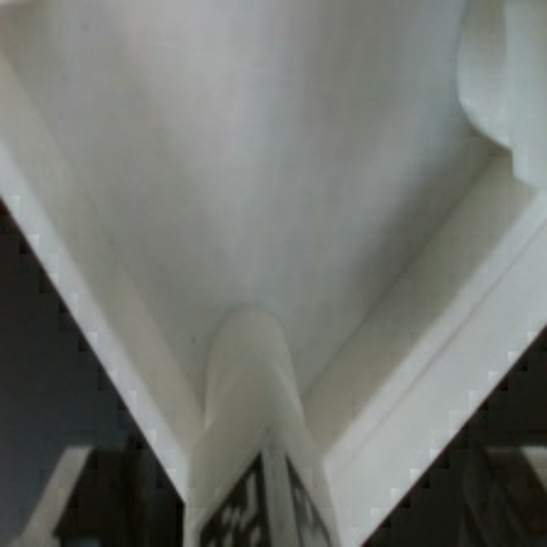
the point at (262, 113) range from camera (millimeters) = 136
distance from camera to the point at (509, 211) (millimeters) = 134
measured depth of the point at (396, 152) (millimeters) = 146
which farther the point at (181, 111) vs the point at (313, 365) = point at (313, 365)
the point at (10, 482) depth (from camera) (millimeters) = 148
